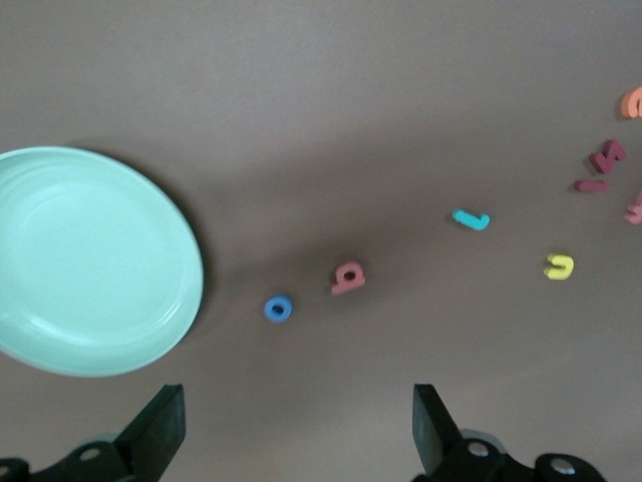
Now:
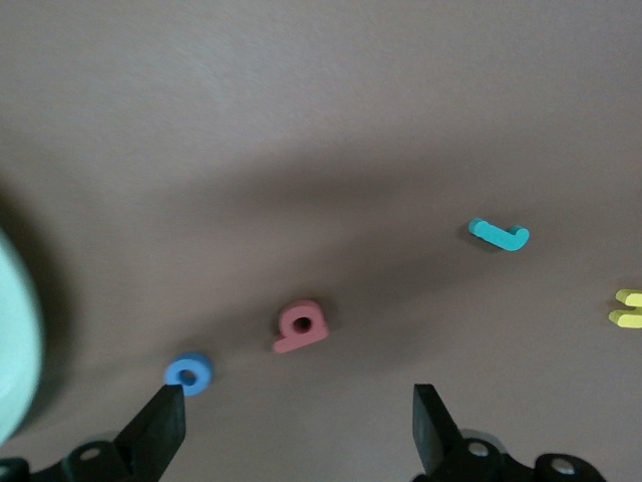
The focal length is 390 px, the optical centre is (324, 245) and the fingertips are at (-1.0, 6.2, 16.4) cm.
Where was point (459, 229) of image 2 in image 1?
[446, 216]
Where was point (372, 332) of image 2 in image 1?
[392, 282]
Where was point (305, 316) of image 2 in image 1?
[351, 270]
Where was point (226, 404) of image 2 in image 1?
[300, 328]
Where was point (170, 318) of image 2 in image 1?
[268, 270]
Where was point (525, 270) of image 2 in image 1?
[487, 242]
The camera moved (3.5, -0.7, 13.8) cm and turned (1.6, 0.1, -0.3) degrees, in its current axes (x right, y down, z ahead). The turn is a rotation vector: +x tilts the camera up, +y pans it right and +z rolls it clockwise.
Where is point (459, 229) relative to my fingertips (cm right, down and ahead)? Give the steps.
Same point in image 1: (446, 216)
Lens distortion: small
Without the rotation = (446, 216) rotated by (-1.6, -0.1, 0.3) degrees = (445, 228)
Shift in x = 445 - 459 = -14 px
Pixels from centre = 445 - 324 = 121 px
Depth = (focal length * move right - pixels from centre * move ahead) / shift = (390 * 3.5 - 121 * 13.8) / (-14) = (1365 - 1669.8) / (-14) = -304.8 / (-14) = 21.8 cm
Right of the camera = (x - centre x) * depth / focal length = (459 - 324) * 21.8 / 390 = 7.5 cm
Down from the camera = (y - centre y) * depth / focal length = (229 - 245) * 21.8 / 390 = -0.9 cm
Offset = (right, down, depth) - fingertips = (7.5, -0.9, 21.8) - (-1.0, 6.2, 16.4) = (8.5, -7.1, 5.4) cm
Between the fingers? no
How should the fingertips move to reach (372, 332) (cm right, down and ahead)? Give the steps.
Same point in image 1: (392, 282)
Lens distortion: small
Without the rotation = (392, 282) rotated by (-1.6, -0.1, 0.3) degrees = (391, 293)
Shift in y = 293 - 332 = -39 px
Pixels from centre = 293 - 245 = 48 px
Depth = (focal length * move down - pixels from centre * move ahead) / shift = (390 * (-0.7) - 48 * 13.8) / (-39) = (-273 - 662.4) / (-39) = -935.4 / (-39) = 24.0 cm
Right of the camera = (x - centre x) * depth / focal length = (372 - 324) * 24.0 / 390 = 3.0 cm
Down from the camera = (y - centre y) * depth / focal length = (332 - 245) * 24.0 / 390 = 5.4 cm
Offset = (right, down, depth) - fingertips = (3.0, 5.4, 24.0) - (-1.0, 6.2, 16.4) = (4.0, -0.8, 7.6) cm
Between the fingers? no
